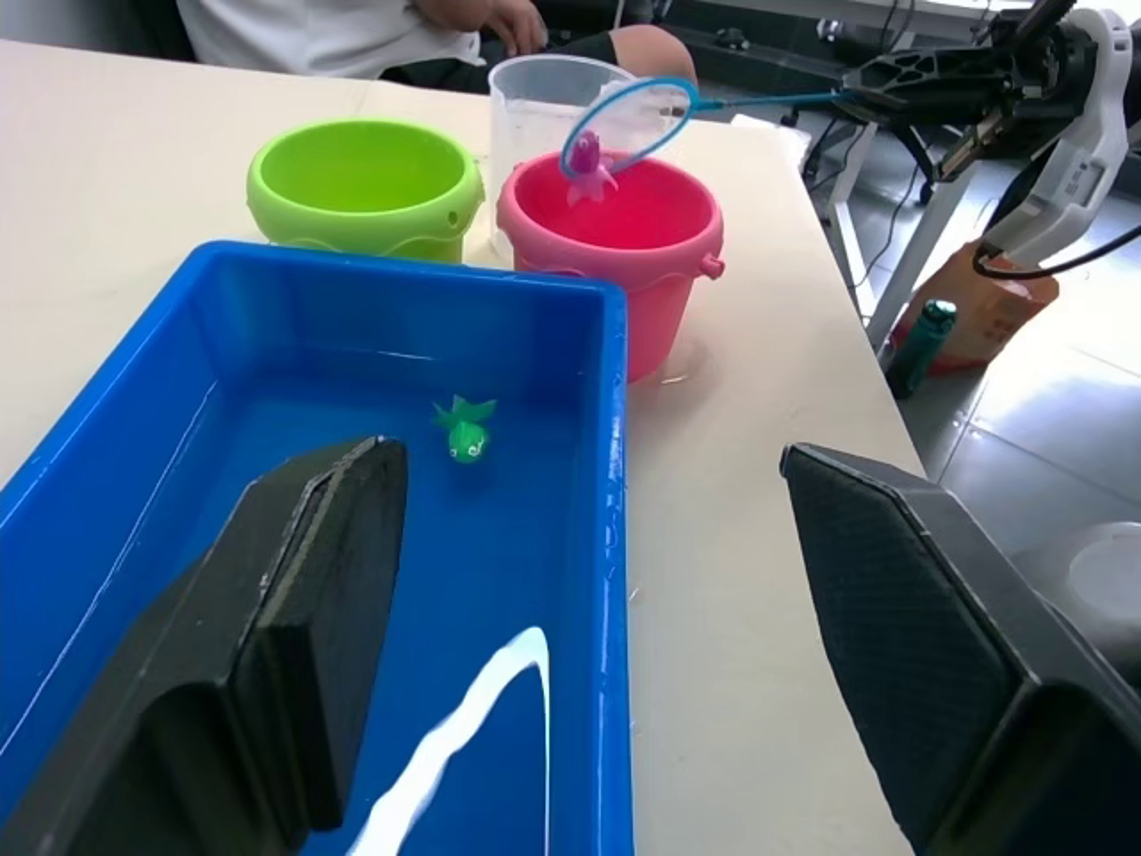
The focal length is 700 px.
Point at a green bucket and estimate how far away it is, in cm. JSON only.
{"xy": [359, 186], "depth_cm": 39.1}
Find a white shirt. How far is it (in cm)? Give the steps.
Location: (298, 36)
Edge pixels: (191, 39), (478, 39)
Span in the image = 478 - 191 = 287 px
Physical span: about 42.3 cm
Depth = focal length * physical span / span in the image = 700 * 42.3 / 287 = 103.2 cm
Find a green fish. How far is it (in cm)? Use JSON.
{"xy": [469, 437], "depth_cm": 30.9}
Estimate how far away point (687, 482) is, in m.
0.34
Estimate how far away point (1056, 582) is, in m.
0.40
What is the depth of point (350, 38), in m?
1.01
